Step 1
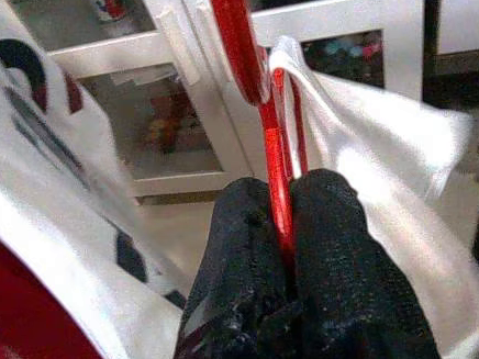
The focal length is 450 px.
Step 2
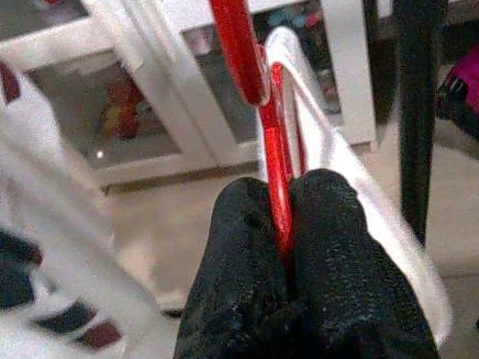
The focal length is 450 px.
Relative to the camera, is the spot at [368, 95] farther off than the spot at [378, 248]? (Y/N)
Y
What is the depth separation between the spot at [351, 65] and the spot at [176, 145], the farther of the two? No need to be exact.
About 10 inches.
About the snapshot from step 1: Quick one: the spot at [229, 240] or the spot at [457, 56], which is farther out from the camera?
Probably the spot at [457, 56].
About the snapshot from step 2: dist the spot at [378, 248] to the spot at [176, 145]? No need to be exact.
About 41 inches, straight-line.
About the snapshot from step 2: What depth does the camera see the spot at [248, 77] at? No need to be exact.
Its depth is about 3 inches.
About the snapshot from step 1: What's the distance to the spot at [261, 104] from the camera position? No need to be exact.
It's 3 inches away.
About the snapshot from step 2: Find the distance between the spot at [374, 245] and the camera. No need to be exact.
The camera is 3 inches from the spot at [374, 245].
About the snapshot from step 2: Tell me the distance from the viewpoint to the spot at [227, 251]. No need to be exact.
The spot at [227, 251] sits about 3 inches away.
